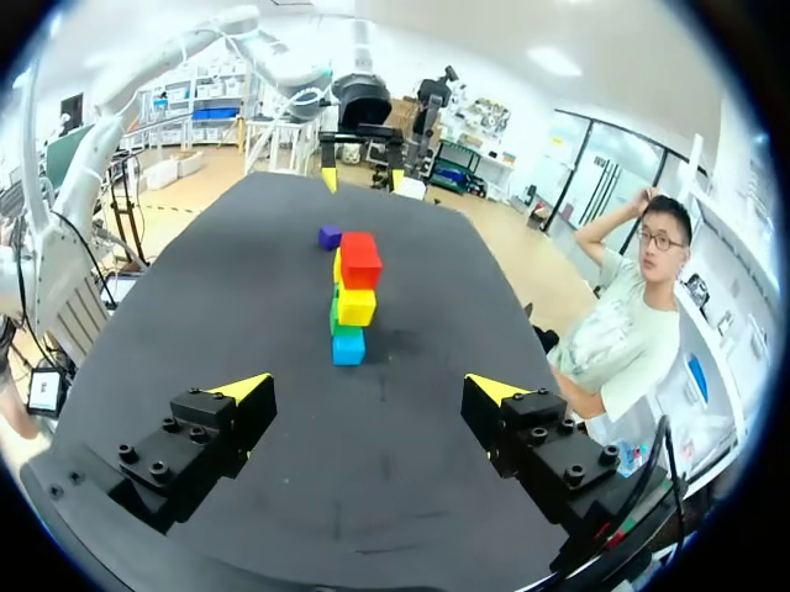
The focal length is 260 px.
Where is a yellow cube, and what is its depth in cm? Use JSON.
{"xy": [354, 302], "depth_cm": 24.0}
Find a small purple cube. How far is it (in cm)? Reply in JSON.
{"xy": [330, 234], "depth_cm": 43.3}
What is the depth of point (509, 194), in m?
3.813
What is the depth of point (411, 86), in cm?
281.6
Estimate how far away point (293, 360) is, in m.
0.270
